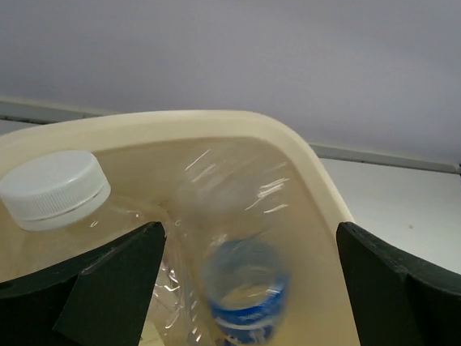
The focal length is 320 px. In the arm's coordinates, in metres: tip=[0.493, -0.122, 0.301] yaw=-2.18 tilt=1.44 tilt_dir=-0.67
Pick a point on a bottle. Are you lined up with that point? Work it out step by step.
Bottle: at (58, 197)
Going straight down, the gripper lands at: (159, 319)
Offset right in the picture ≈ -0.081 m
Offset up in the picture ≈ 0.002 m
Picture right, in the arm's axes = (cos(yaw), sin(yaw)) = (cos(-2.18), sin(-2.18)) = (-0.572, -0.820)
Picture up, in the arm's axes = (-sin(yaw), cos(yaw)) = (0.820, -0.572)
Move = offset right × picture right + offset up × picture up = -0.081 × (-0.572, -0.820) + 0.002 × (0.820, -0.572) = (0.048, 0.065) m
Goal = tip + move = (0.493, -0.122) + (0.048, 0.065) = (0.541, -0.057) m
Distance to move = √(0.048² + 0.065²) = 0.081 m
Lined up (within 0.02 m)? 0.081 ≥ 0.02, so no
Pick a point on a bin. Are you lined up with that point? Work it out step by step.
Bin: at (139, 147)
Going straight down, the gripper lands at: (159, 319)
Offset right in the picture ≈ -0.056 m
Offset up in the picture ≈ 0.050 m
Picture right, in the arm's axes = (cos(yaw), sin(yaw)) = (cos(-2.18), sin(-2.18)) = (-0.572, -0.820)
Picture up, in the arm's axes = (-sin(yaw), cos(yaw)) = (0.820, -0.572)
Move = offset right × picture right + offset up × picture up = -0.056 × (-0.572, -0.820) + 0.050 × (0.820, -0.572) = (0.073, 0.017) m
Goal = tip + move = (0.493, -0.122) + (0.073, 0.017) = (0.566, -0.105) m
Distance to move = √(0.073² + 0.017²) = 0.075 m
Lined up (within 0.02 m)? 0.075 ≥ 0.02, so no
